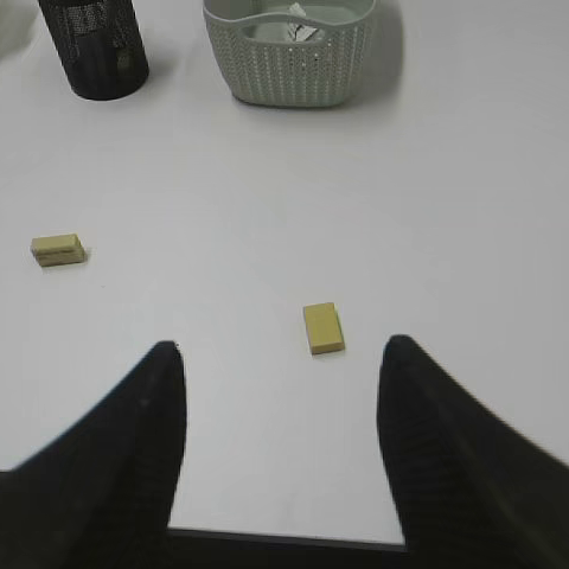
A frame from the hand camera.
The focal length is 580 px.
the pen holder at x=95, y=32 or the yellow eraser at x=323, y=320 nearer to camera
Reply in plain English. The yellow eraser is nearer the lens.
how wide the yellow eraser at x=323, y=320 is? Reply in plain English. Something like 0.021 metres.
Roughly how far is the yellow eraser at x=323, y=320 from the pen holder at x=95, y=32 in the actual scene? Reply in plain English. Roughly 0.332 metres.
